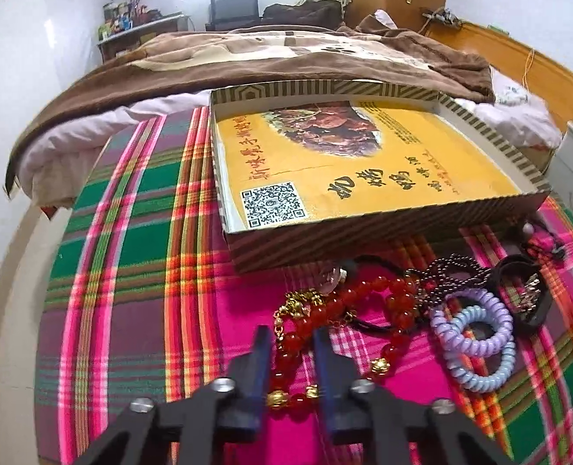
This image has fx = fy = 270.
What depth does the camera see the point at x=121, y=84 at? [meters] 0.516m.
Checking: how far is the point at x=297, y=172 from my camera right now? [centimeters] 20.6cm.
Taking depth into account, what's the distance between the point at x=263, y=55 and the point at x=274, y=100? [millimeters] 594mm.
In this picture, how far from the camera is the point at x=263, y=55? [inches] 28.2in.
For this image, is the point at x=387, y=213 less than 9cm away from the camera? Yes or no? No.
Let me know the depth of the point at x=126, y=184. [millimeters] 209mm.
